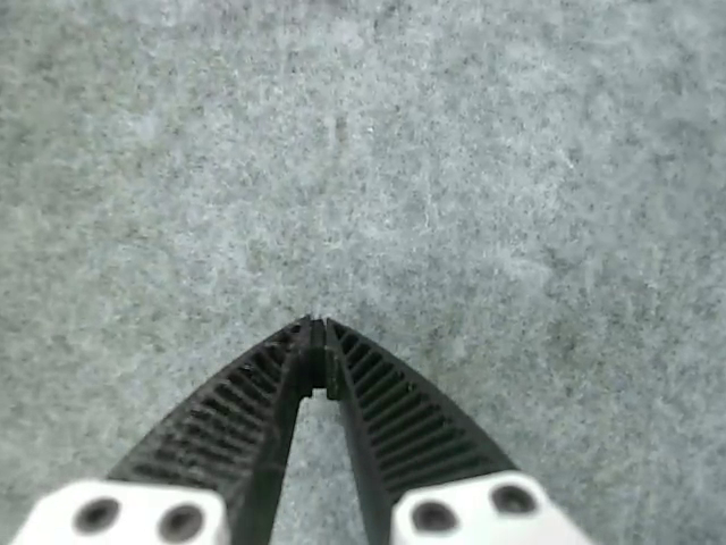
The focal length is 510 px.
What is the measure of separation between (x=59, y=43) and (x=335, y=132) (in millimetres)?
81

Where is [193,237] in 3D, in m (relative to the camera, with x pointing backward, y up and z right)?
(-0.141, 0.008, -0.045)

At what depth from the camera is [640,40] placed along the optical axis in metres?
0.144

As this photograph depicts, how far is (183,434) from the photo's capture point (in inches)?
3.55

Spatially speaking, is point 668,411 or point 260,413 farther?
point 668,411

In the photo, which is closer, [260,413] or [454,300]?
[260,413]

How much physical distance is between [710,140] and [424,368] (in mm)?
101

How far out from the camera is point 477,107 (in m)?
0.143

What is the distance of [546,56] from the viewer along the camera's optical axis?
14.3 centimetres

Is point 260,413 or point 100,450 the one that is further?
point 100,450

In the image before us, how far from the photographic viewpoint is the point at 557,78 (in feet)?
0.469

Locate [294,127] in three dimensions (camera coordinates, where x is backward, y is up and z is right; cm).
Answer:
(-14.3, 3.8, -1.7)

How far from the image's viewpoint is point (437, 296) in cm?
14.0

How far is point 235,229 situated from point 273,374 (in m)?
0.047

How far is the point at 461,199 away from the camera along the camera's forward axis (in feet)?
0.463

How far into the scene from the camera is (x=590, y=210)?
0.141 meters

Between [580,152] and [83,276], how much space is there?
0.139m

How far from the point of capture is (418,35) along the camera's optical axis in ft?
0.473

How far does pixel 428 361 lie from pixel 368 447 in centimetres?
5.0

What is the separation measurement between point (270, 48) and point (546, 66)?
0.077 metres

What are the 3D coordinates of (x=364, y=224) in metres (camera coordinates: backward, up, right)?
(-0.141, 0.011, 0.002)
